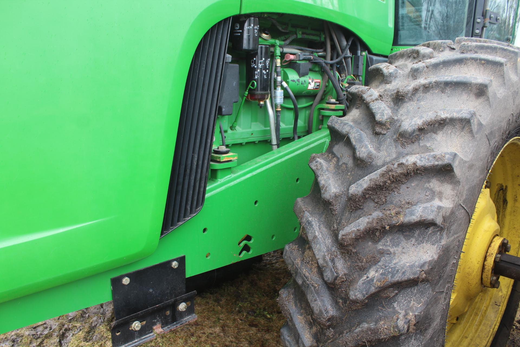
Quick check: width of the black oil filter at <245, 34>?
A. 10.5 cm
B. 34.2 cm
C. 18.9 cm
A
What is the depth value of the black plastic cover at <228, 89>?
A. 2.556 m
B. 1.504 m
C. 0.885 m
A
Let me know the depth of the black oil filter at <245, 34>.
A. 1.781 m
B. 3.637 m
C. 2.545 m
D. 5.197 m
C
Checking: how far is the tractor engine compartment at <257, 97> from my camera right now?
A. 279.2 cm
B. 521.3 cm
A
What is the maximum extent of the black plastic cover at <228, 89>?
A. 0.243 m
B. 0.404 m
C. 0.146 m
A
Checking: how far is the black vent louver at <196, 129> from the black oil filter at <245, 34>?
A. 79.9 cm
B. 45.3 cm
B
